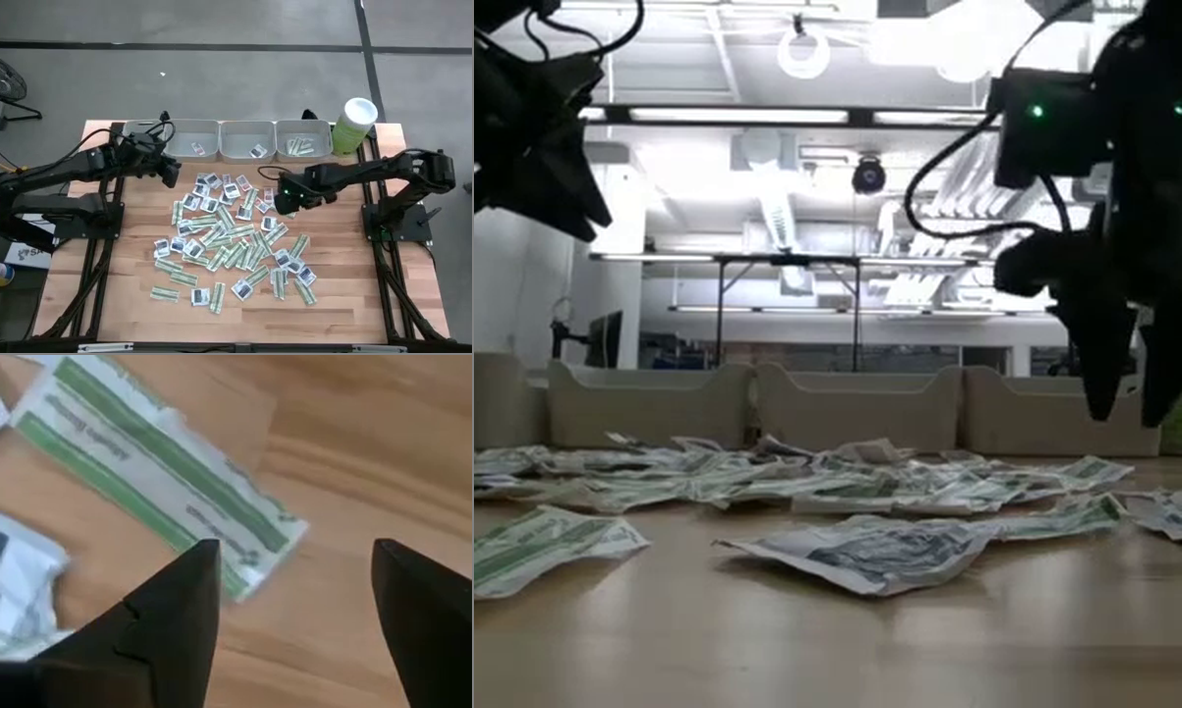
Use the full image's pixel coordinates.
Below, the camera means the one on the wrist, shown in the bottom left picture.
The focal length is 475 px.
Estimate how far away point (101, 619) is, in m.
0.068
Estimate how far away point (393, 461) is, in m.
0.136
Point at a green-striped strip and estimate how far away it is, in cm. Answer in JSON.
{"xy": [152, 463], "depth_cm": 14.1}
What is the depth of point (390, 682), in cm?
15.2
